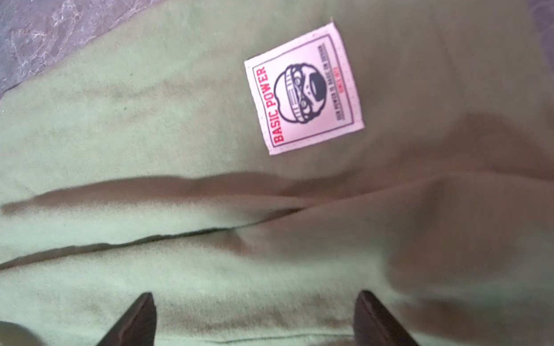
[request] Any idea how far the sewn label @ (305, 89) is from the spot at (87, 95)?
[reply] 14.0 cm
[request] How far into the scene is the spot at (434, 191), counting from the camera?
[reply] 11.2 cm
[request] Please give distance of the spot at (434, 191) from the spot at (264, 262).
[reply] 7.1 cm
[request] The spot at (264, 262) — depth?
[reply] 13.4 cm
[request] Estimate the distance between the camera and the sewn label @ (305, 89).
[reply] 12.9 cm
